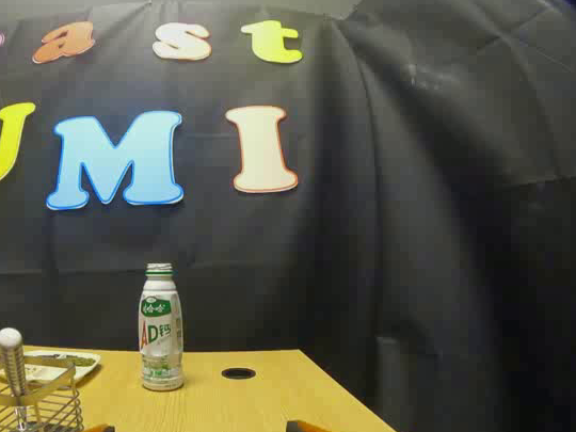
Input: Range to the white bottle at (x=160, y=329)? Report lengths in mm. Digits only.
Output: 411
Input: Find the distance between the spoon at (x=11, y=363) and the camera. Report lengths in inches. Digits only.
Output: 5.5
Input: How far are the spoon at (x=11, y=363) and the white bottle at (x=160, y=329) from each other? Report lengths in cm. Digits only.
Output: 28.2
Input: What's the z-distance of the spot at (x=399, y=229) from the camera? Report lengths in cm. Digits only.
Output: 82.4
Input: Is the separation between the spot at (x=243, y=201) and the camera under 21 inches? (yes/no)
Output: No.
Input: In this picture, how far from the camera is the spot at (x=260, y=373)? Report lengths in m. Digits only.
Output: 0.516
